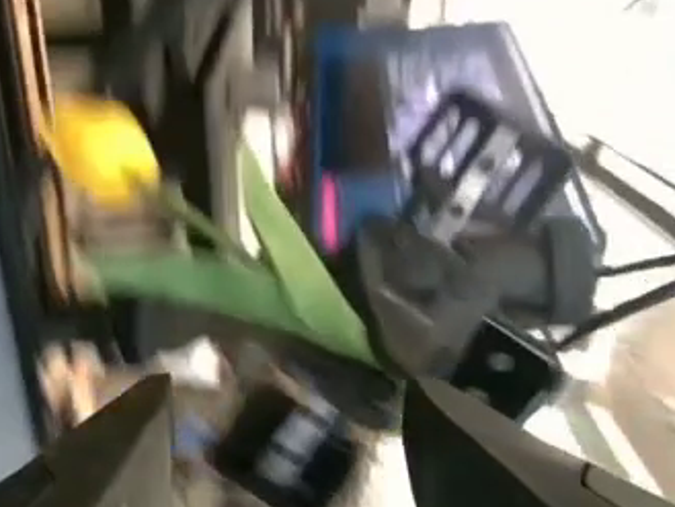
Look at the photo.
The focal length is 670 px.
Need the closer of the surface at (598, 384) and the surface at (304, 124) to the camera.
I'd say the surface at (304, 124).
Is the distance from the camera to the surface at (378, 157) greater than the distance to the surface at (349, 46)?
No
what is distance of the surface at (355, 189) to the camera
Roughly 1.08 meters.
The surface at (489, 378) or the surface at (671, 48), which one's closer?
That would be the surface at (489, 378).
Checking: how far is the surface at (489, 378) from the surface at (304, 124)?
Roughly 0.96 meters.
